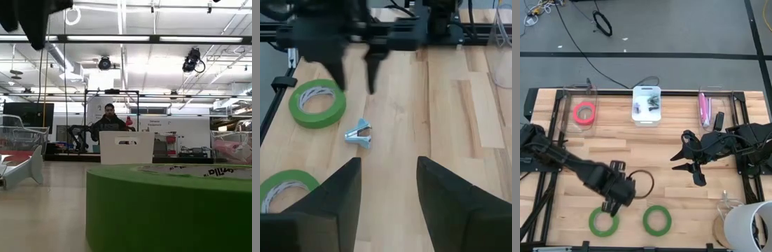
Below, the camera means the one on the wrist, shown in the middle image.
How far sideways must you move the gripper to be aligned with the remover near (356, 132), in inches? Return JSON. Positive means left.
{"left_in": 1.4}

Along the approach vector, what's the offset from the TCP to the remover near (356, 132), in inches? Return JSON.
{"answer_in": 12.2}

